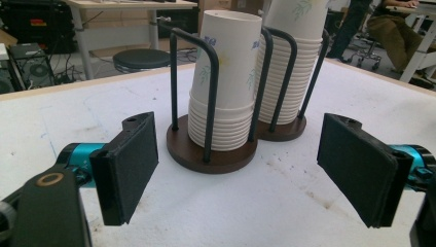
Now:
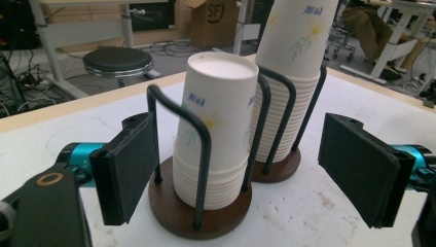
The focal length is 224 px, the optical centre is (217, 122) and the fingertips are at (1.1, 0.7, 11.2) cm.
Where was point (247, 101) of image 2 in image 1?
[251, 43]
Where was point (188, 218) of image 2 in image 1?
[199, 155]
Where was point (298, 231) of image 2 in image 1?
[298, 176]
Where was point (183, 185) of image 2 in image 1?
[195, 125]
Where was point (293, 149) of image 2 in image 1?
[299, 117]
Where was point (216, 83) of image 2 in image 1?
[225, 23]
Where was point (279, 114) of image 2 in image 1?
[282, 73]
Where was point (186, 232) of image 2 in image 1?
[197, 163]
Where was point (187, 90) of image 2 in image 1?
[202, 34]
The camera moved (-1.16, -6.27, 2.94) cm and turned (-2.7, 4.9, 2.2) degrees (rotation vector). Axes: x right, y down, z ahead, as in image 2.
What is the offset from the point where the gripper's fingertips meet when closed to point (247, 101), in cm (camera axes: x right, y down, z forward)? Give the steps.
Match in image 1: (251, 43)
Lens distortion: small
Corrected for the turn = (251, 43) rotated by (2.7, -4.9, -2.2) degrees = (229, 31)
Parallax in y = 31 - 101 = -70 px
Pixels from centre = 31 - 122 = -91 px
Depth = (focal length * move down - pixels from centre * move ahead) / parallax = (224 * (-6.27) - (-91) * 2.94) / (-70) = (-1404.48 - (-267.54)) / (-70) = -1136.94 / (-70) = 16.2 cm
Right of the camera = (x - centre x) * depth / focal length = (247 - 217) * 16.2 / 224 = 2.2 cm
Down from the camera = (y - centre y) * depth / focal length = (101 - 122) * 16.2 / 224 = -1.5 cm
Offset = (right, down, depth) - fingertips = (2.2, -1.5, 16.2) - (1.1, 0.7, 11.2) = (1.1, -2.2, 5.0) cm
Between the fingers? no
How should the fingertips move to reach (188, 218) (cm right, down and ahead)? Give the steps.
Match in image 1: (199, 155)
Lens distortion: small
Corrected for the turn = (199, 155) rotated by (2.7, -4.9, -2.2) degrees = (181, 146)
Parallax in y = 146 - 218 = -72 px
Pixels from centre = 146 - 122 = 24 px
Depth = (focal length * move down - pixels from centre * move ahead) / parallax = (224 * (-6.27) - 24 * 2.94) / (-72) = (-1404.48 - 70.56) / (-72) = -1475.04 / (-72) = 20.5 cm
Right of the camera = (x - centre x) * depth / focal length = (188 - 217) * 20.5 / 224 = -2.7 cm
Down from the camera = (y - centre y) * depth / focal length = (218 - 122) * 20.5 / 224 = 8.8 cm
Offset = (right, down, depth) - fingertips = (-2.7, 8.8, 20.5) - (1.1, 0.7, 11.2) = (-3.8, 8.1, 9.3) cm
Between the fingers? no
